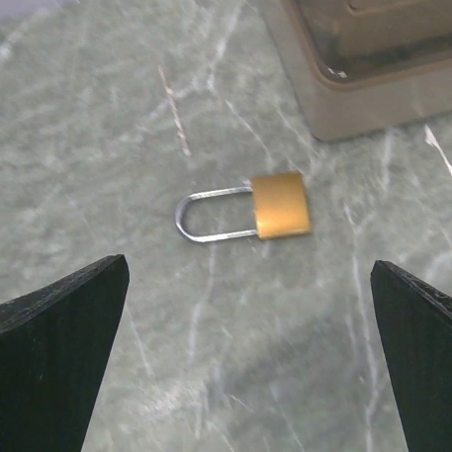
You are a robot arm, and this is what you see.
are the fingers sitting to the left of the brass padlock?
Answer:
Yes.
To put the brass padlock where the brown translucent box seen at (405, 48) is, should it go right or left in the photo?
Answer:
Right.
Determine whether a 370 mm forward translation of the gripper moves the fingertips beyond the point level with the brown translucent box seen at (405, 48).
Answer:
Yes.
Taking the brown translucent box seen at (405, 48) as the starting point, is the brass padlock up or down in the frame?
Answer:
Down.
